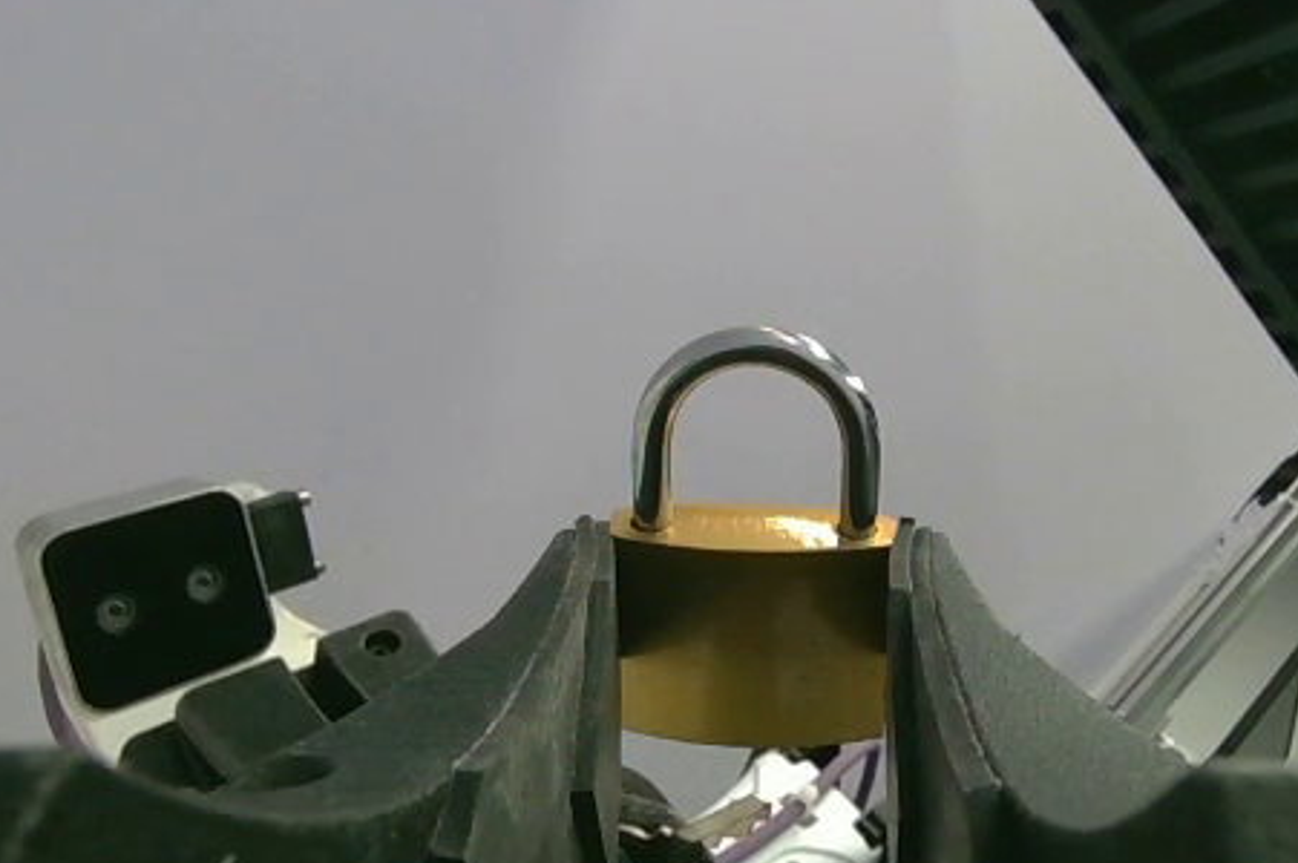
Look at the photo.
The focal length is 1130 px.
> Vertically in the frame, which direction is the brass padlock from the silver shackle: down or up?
down
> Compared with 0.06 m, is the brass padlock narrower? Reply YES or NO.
YES.
